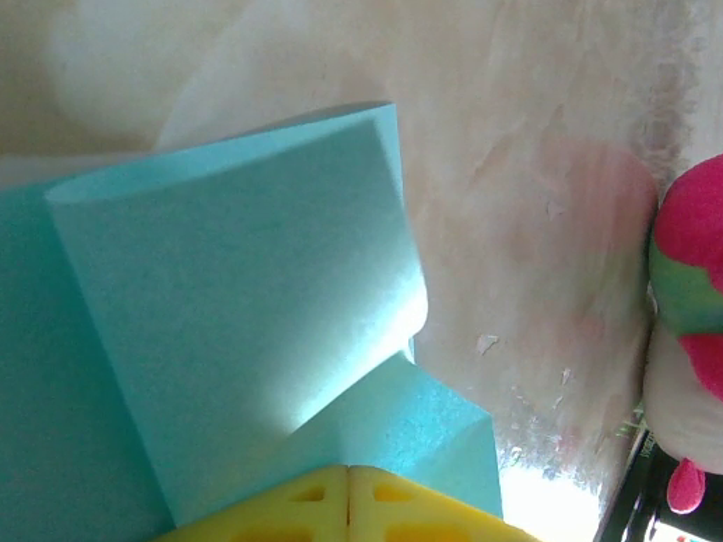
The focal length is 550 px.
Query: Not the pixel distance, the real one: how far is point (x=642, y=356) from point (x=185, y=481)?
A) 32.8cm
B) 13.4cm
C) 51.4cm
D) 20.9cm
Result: A) 32.8cm
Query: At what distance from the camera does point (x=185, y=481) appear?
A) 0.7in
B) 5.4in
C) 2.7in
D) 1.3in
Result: C) 2.7in
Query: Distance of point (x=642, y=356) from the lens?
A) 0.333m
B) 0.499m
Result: A) 0.333m
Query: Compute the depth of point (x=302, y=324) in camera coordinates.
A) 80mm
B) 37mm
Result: A) 80mm
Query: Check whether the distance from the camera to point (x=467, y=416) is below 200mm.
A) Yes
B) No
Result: A) Yes
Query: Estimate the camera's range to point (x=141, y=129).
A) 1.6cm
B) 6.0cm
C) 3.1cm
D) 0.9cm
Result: B) 6.0cm
